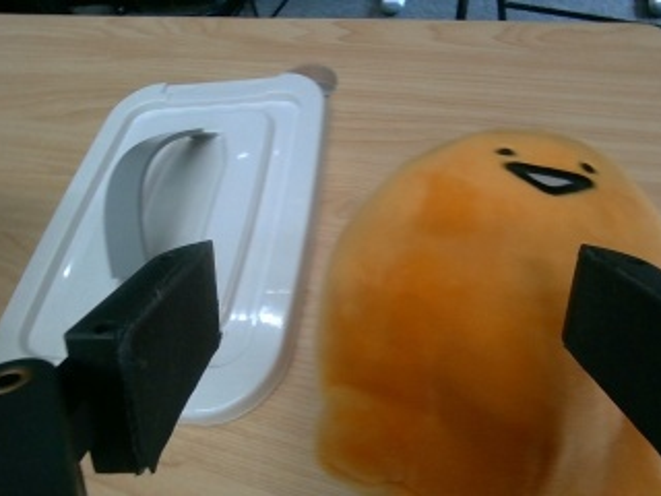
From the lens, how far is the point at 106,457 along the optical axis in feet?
0.222

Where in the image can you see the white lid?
[209, 232]

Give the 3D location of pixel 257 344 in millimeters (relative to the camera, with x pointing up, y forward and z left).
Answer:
(-47, 222, 36)

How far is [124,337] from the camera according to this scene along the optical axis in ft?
0.211

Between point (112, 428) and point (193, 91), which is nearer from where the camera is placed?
point (112, 428)

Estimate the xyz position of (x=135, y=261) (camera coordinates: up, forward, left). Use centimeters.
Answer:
(-0.7, 23.7, 10.1)

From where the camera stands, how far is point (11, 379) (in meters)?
0.062

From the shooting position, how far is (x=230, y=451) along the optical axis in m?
0.207

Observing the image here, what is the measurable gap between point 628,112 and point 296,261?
22.2cm

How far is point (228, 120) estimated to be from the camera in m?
0.316

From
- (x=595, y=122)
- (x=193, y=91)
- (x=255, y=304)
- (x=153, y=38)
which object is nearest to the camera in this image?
(x=255, y=304)

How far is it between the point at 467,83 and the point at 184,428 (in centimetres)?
27.3

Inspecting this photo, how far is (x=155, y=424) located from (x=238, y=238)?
0.191 m

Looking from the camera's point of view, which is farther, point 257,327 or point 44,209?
point 44,209

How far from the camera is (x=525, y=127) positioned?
0.276m

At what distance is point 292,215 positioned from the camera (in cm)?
26.0

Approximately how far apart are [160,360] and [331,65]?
1.029 ft

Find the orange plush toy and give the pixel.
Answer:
[488, 311]

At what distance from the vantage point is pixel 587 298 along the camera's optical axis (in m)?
0.089
